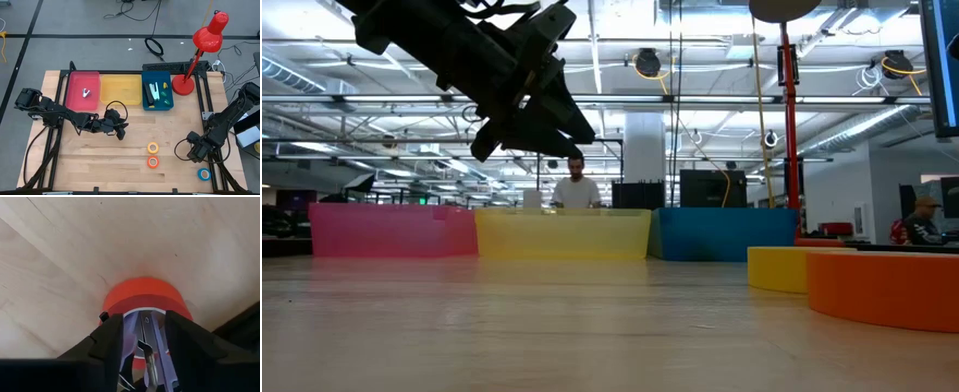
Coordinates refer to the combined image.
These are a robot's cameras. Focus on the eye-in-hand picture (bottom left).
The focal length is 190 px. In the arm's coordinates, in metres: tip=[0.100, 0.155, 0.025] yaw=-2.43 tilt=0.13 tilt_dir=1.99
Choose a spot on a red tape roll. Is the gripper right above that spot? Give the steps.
Red tape roll: at (142, 296)
Spot straight below the gripper: (142, 312)
Gap right in the picture ≈ -0.001 m
Gap up in the picture ≈ 0.009 m
Picture right, in the arm's axes = (cos(yaw), sin(yaw)) = (cos(-2.43), sin(-2.43)) = (-0.757, -0.653)
Picture up, in the arm's axes = (-sin(yaw), cos(yaw)) = (0.653, -0.757)
Move = gap right * picture right + gap up * picture up = -0.001 * (-0.757, -0.653) + 0.009 * (0.653, -0.757) = (0.007, -0.006) m
Target = tip + move = (0.100, 0.155) + (0.007, -0.006) = (0.107, 0.149) m
Distance to move = sqrt(0.007^2 + (-0.006)^2) = 0.009 m
Lined up (within 0.02 m)? 0.009 < 0.02, so yes
